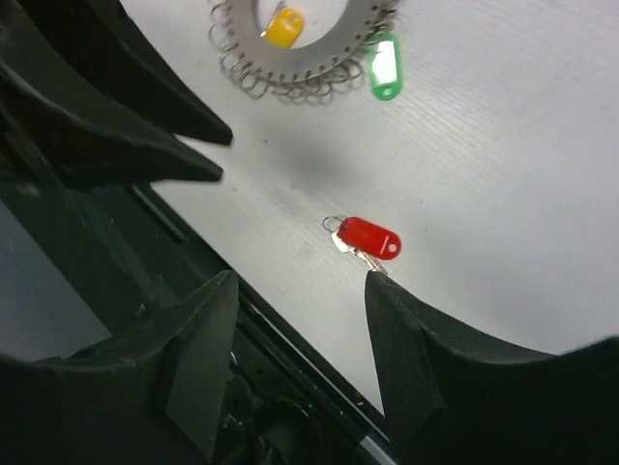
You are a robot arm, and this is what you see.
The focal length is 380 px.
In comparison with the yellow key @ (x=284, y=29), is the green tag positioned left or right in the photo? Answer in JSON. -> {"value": "right"}
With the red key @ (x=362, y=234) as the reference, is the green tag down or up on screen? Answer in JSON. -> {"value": "up"}
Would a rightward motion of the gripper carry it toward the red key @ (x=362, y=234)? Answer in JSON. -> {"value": true}
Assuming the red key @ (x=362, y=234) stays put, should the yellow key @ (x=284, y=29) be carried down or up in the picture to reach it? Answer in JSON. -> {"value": "down"}
